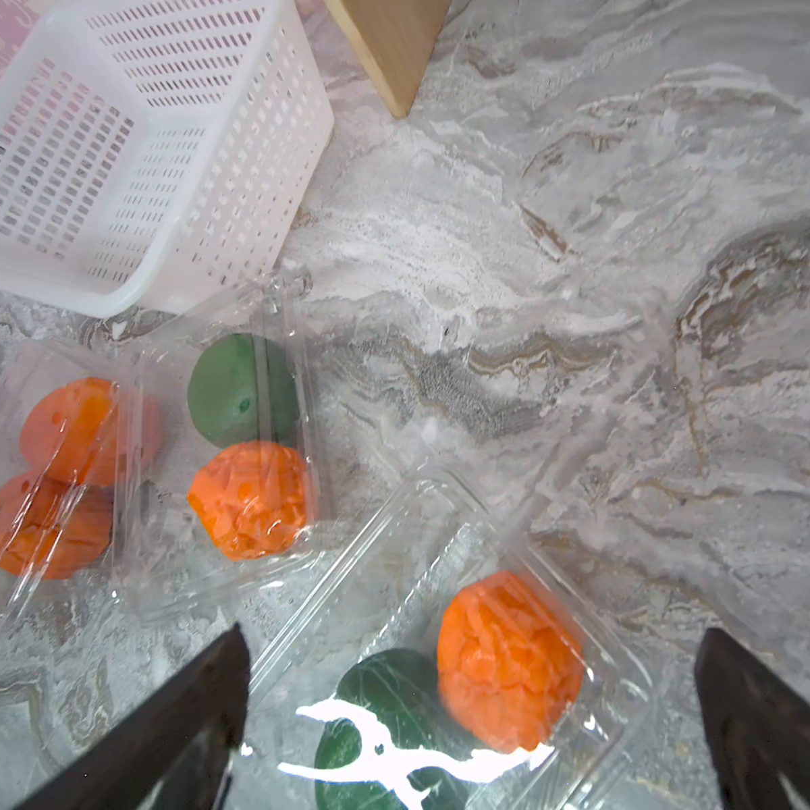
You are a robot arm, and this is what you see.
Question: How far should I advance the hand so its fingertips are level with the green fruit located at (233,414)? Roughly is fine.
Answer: 7 inches.

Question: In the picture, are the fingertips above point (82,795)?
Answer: Yes.

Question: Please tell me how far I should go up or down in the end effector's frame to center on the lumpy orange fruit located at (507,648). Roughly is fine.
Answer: Move the gripper 3 inches down.

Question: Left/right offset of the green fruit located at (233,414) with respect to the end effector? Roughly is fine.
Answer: It comes to 6 inches left.

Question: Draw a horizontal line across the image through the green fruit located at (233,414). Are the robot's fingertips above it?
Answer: No.

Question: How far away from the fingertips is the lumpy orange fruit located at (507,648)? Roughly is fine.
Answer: approx 4 inches

